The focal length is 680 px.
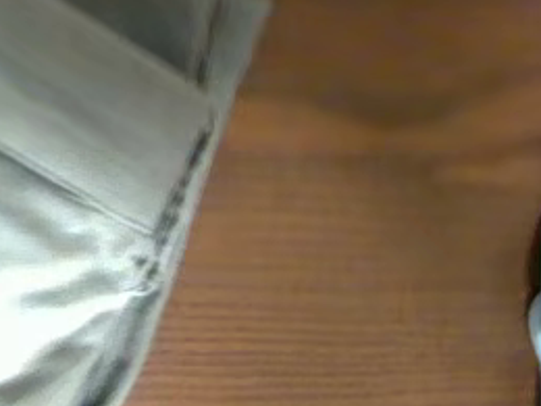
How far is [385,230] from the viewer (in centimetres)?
22.9

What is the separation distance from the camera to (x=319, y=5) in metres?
0.21

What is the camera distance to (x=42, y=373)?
7.14 inches

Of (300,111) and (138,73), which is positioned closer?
(138,73)

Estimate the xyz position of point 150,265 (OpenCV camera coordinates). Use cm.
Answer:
(-3.5, 1.8, 19.3)

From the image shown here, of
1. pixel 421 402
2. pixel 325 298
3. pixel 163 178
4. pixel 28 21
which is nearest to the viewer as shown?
pixel 28 21

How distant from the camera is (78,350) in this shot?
18.5 centimetres

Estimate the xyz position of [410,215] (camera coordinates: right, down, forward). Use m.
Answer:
(0.043, 0.004, 0.232)

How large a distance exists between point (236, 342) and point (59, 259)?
62 millimetres

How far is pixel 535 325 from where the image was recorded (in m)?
0.26

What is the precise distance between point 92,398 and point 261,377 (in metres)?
0.06

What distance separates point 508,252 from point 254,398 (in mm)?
102

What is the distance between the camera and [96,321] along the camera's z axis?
187 mm

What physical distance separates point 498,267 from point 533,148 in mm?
41

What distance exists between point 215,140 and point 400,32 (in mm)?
67

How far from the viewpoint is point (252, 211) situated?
8.09 inches

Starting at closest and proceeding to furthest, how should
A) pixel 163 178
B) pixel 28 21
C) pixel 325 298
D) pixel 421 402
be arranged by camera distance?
pixel 28 21, pixel 163 178, pixel 325 298, pixel 421 402

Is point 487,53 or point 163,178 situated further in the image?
point 487,53

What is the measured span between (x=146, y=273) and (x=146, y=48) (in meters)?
0.06

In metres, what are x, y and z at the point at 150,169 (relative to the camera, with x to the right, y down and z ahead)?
(-0.034, -0.009, 0.189)

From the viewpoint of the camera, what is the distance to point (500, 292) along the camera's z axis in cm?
25.5

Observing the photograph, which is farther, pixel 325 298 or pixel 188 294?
pixel 325 298

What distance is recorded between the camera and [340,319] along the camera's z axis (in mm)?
226
